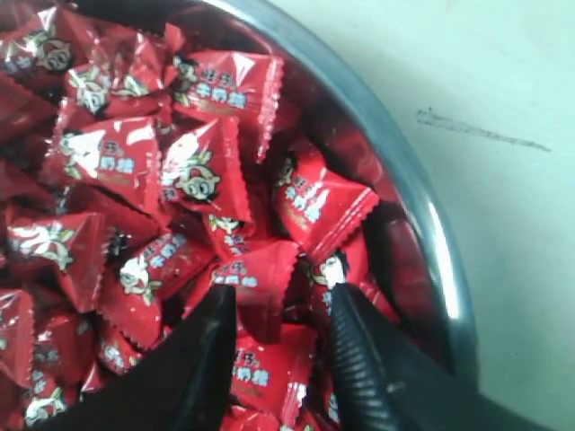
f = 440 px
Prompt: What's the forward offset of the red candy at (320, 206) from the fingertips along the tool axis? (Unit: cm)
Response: 2.1 cm

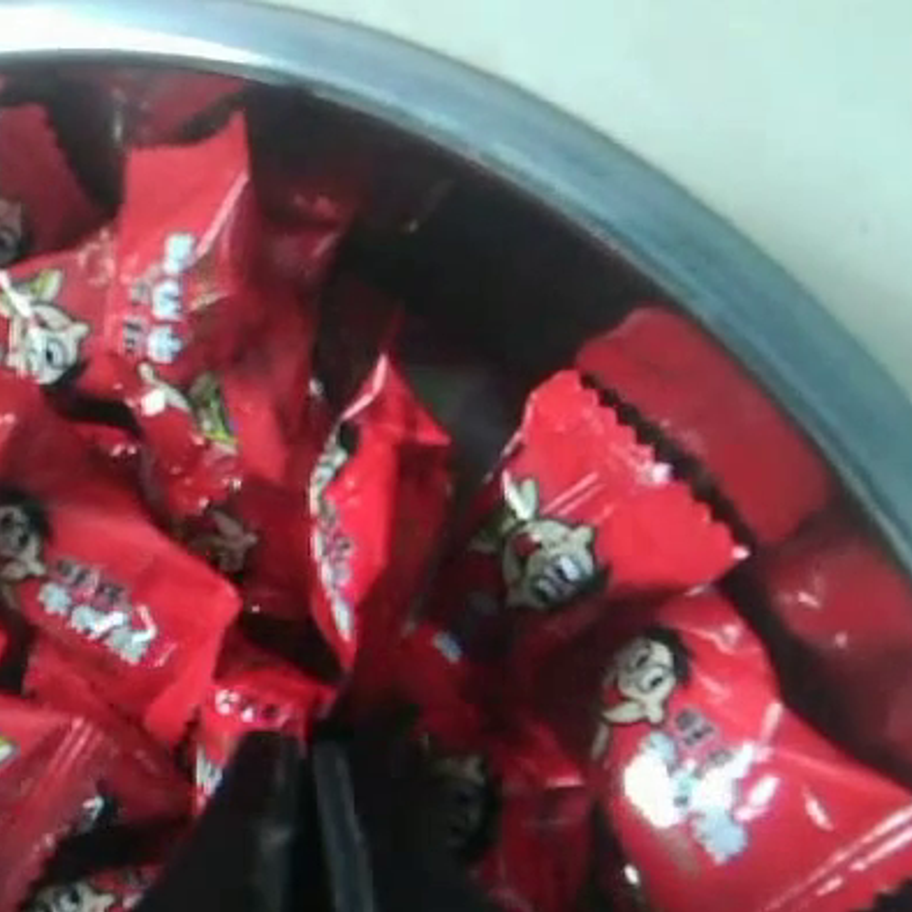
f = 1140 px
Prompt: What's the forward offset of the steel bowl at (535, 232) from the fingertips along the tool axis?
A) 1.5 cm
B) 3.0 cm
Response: A

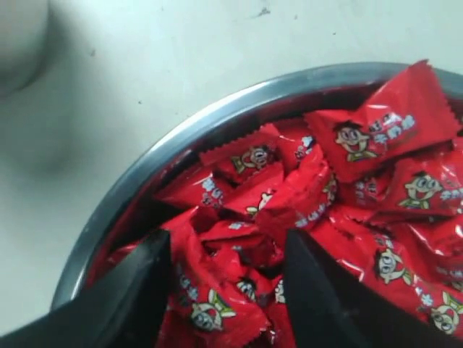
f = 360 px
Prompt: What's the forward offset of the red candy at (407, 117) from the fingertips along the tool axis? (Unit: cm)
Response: 1.2 cm

